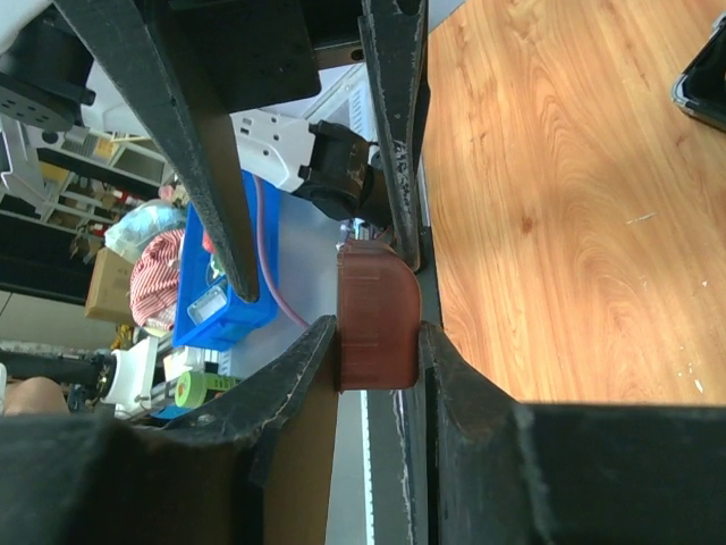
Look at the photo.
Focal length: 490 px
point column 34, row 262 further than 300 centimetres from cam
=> Yes.
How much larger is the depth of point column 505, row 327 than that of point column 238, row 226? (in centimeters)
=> 28
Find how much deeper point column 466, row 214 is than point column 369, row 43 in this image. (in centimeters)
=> 38
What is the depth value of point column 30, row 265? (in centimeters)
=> 409
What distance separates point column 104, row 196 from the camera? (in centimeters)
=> 456
